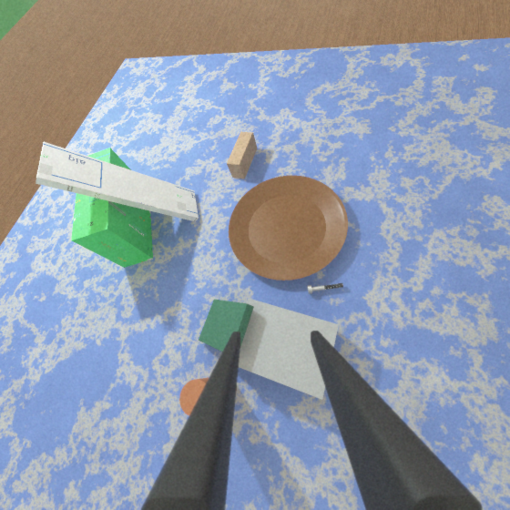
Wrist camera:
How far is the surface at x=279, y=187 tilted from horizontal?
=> 23 degrees
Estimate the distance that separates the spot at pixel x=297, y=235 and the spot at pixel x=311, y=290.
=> 82 millimetres
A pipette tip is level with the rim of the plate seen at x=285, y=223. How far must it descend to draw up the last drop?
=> 11 millimetres
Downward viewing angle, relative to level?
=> 64 degrees
